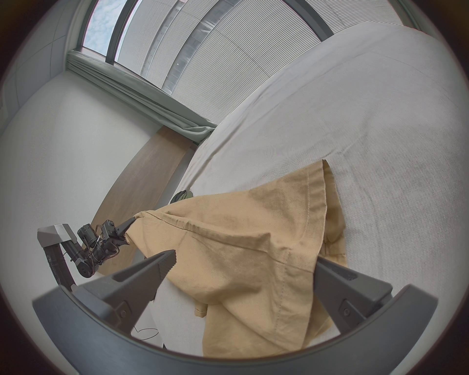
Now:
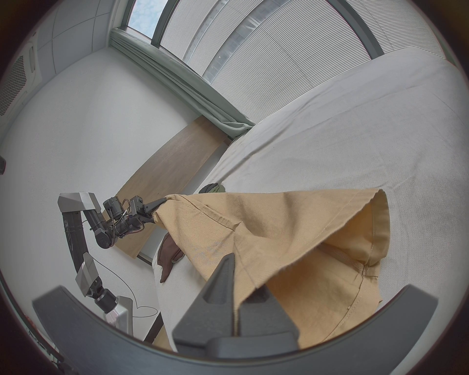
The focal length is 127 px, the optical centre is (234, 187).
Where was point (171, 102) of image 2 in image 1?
[132, 117]
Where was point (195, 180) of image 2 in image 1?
[167, 191]
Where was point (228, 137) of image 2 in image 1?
[193, 143]
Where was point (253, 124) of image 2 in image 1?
[215, 125]
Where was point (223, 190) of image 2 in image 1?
[190, 196]
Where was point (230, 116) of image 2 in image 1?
[192, 121]
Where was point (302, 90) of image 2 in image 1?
[257, 84]
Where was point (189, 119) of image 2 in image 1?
[151, 131]
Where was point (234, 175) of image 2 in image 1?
[199, 179]
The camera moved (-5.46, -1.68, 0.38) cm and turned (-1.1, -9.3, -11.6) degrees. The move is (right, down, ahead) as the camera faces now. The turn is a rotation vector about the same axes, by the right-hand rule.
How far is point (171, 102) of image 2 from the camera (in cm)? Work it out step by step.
In image 1: (132, 117)
Lens distortion: too large to triangulate
Estimated depth ≈ 116.2 cm
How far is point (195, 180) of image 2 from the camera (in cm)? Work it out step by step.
In image 1: (167, 191)
Lens distortion: small
Without the rotation = (167, 191) rotated by (1.1, 9.3, 11.6) degrees = (192, 178)
Shift in x = 192 - 195 = -3 px, too small to triangulate
Estimated depth ≈ 116.9 cm
